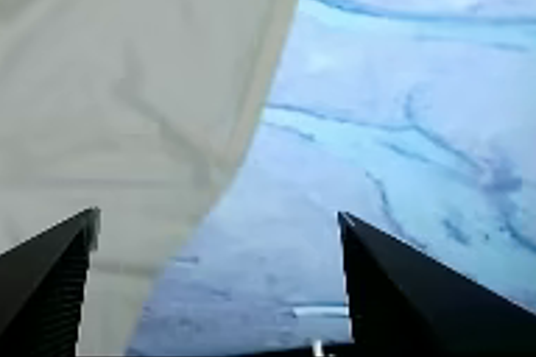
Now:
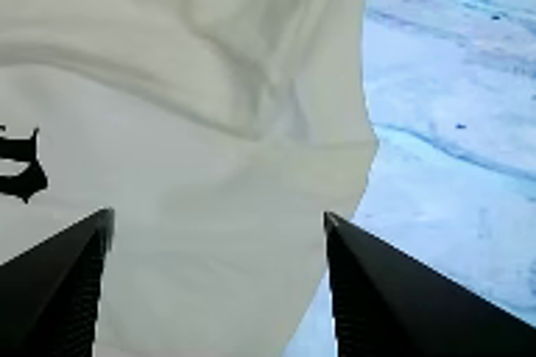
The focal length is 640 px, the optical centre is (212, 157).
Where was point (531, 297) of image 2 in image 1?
out of view
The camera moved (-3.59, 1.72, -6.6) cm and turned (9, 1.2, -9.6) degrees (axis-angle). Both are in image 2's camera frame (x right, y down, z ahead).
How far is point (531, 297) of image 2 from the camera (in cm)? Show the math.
Match in image 1: out of view, so can't triangulate
Depth by eye ~ 36.9 cm
